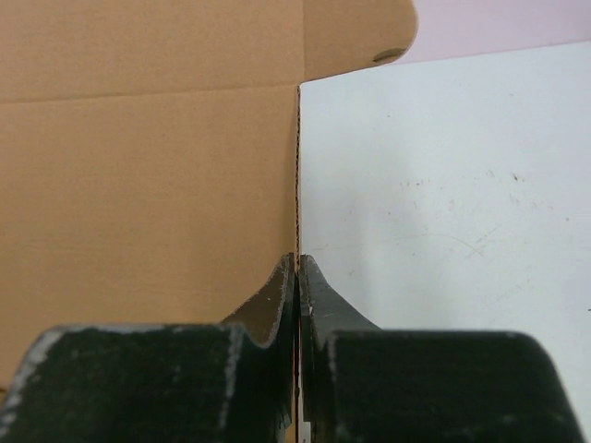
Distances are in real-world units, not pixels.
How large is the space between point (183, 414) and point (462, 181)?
0.411 m

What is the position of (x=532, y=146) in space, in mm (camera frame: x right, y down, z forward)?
(266, -86, 410)

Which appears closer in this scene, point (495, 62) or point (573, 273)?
point (573, 273)

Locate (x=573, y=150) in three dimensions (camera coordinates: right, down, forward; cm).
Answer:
(30.4, -7.9, 39.7)

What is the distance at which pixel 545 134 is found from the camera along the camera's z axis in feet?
1.373

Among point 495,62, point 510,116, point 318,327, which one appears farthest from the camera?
point 495,62

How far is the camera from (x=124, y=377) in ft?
0.106

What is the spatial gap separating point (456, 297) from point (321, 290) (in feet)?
0.797

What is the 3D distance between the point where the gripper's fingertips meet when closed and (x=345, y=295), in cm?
18.7

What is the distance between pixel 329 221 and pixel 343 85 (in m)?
0.258

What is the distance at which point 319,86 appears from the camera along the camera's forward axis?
54.9cm

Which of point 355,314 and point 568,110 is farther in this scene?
point 568,110

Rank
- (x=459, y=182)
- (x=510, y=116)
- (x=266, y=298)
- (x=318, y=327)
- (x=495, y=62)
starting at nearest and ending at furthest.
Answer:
(x=318, y=327) < (x=266, y=298) < (x=459, y=182) < (x=510, y=116) < (x=495, y=62)

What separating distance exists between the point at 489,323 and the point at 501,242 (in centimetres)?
8.6

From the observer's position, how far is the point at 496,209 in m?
0.361

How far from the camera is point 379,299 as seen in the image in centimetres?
31.7

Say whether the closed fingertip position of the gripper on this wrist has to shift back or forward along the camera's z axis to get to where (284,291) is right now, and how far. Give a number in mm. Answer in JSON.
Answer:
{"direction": "back", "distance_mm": 45}

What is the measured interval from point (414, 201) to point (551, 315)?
0.158 metres

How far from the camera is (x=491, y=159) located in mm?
406

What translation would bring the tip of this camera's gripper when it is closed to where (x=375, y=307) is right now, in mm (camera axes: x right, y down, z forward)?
(68, 57, 163)

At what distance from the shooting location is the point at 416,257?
338 millimetres

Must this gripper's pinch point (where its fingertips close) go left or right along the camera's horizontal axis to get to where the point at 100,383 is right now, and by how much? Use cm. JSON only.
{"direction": "left", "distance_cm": 1.6}

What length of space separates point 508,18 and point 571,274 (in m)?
0.349

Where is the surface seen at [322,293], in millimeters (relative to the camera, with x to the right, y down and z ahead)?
(7, 20, 105)

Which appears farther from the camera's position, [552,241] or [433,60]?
[433,60]

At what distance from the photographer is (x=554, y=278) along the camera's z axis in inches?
12.14

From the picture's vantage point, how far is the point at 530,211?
0.354 m
